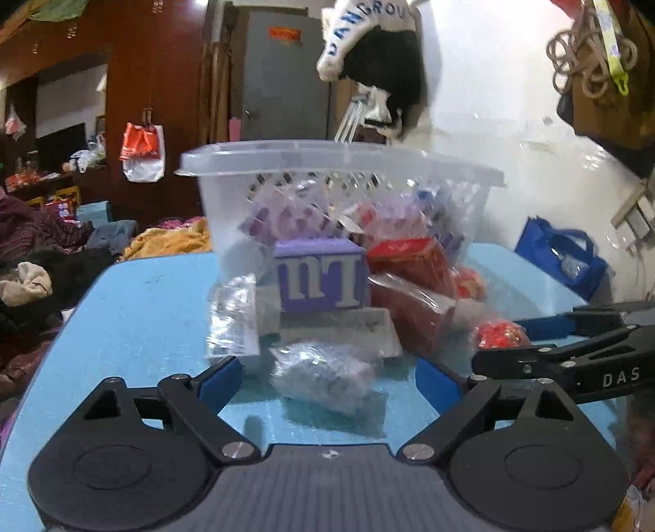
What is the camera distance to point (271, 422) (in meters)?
0.153

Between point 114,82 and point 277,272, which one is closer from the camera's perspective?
point 277,272

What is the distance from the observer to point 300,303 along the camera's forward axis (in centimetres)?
18.2

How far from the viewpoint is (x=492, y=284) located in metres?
0.316

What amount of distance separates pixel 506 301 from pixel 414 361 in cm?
15.7

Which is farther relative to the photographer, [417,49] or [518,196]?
[417,49]

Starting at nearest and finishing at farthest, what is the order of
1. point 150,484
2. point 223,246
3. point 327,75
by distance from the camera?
point 150,484, point 223,246, point 327,75

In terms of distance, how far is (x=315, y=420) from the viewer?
0.513 ft

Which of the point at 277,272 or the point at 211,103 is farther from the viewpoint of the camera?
the point at 211,103

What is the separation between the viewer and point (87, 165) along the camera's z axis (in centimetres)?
167.6

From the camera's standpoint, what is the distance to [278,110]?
2.236m

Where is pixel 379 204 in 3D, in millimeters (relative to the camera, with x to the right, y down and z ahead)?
(39, -66, 222)

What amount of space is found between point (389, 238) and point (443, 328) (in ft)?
0.296

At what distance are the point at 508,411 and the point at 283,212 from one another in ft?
0.595

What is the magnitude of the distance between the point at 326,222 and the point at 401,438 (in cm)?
15.5

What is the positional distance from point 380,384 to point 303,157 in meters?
0.152

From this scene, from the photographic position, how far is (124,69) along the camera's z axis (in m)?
1.407

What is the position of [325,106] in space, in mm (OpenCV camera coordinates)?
(-14, -1631, 2344)

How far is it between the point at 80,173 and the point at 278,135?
1.716m

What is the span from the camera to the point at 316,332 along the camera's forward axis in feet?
0.623

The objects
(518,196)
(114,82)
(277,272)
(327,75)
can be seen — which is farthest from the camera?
(114,82)

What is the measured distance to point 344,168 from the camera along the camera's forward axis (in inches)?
7.52

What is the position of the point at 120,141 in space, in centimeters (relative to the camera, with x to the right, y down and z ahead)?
(-154.5, -112.0, 168.6)
